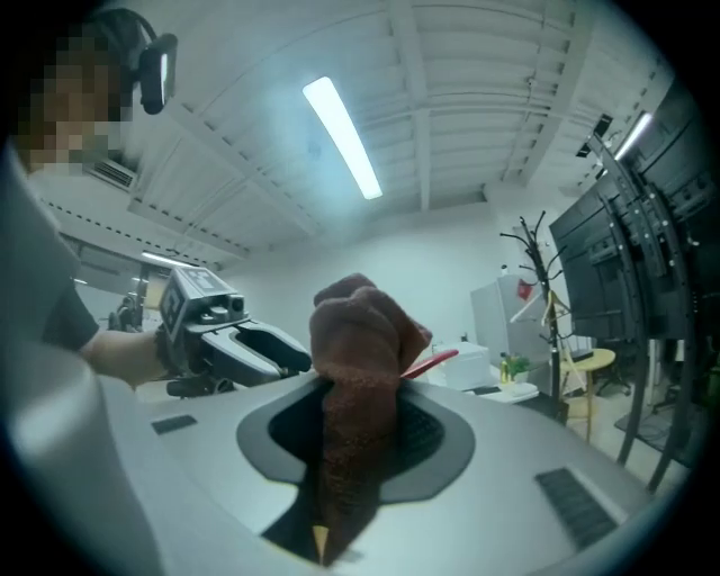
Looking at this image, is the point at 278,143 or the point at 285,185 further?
the point at 285,185

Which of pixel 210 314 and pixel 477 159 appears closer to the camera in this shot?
pixel 210 314

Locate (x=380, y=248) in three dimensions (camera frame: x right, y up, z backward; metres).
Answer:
(0.300, 0.502, -2.250)

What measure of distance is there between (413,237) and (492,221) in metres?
1.090

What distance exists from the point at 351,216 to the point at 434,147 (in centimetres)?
148.3

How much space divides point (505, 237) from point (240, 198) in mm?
3398

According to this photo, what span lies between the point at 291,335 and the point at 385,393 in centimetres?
267.5

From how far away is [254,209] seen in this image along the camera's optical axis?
2086mm

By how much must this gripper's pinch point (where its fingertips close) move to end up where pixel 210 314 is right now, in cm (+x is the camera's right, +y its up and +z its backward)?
(-16.2, 1.9, -5.1)

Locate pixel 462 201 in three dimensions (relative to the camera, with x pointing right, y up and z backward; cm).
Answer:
(144.6, 115.5, -199.9)

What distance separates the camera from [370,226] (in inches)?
93.43

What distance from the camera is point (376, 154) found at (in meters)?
1.525

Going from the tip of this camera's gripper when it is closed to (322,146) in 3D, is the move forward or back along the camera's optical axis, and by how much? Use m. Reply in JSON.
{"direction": "forward", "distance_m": 1.282}

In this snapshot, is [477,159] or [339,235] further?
[339,235]

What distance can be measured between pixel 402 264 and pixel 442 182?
1.218 metres

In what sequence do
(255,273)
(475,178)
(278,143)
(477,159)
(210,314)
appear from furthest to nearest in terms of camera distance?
(255,273)
(475,178)
(477,159)
(278,143)
(210,314)

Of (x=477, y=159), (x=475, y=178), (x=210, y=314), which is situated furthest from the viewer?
(x=475, y=178)

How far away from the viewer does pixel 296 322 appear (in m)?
2.456

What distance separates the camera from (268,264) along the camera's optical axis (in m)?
2.925

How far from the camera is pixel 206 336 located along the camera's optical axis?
5.18 inches

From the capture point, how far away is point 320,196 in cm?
206.7

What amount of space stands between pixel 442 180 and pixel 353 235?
1.424 m

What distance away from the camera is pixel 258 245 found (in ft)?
9.842

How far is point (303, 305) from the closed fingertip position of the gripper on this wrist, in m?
2.526

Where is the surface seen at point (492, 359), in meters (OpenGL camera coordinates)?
(1.242, -0.691, -1.264)

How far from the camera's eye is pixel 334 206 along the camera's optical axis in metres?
2.282

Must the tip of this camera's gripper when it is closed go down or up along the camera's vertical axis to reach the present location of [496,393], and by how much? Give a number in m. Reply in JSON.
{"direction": "down", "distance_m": 0.565}
